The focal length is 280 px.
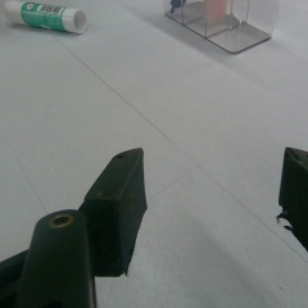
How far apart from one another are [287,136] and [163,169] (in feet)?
0.305

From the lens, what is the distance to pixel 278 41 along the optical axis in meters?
0.274

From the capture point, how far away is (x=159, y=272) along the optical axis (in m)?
0.143

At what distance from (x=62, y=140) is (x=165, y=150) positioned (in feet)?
0.257

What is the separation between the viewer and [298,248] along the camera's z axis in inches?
5.52

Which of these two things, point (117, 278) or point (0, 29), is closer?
point (117, 278)

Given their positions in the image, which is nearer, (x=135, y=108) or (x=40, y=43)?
(x=135, y=108)

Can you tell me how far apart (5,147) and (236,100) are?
18.0 cm

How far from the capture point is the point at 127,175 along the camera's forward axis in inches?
3.29

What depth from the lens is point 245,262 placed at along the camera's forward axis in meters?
0.140

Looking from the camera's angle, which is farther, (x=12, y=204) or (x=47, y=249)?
(x=12, y=204)

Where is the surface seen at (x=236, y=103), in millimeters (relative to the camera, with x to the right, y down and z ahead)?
(68, -41, 221)

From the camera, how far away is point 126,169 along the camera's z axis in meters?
0.087

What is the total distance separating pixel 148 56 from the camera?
0.280 meters

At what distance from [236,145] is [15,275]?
15.8 centimetres

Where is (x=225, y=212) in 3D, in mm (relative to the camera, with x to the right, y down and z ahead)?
(42, 34, 160)

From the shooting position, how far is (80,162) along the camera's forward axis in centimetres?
20.0
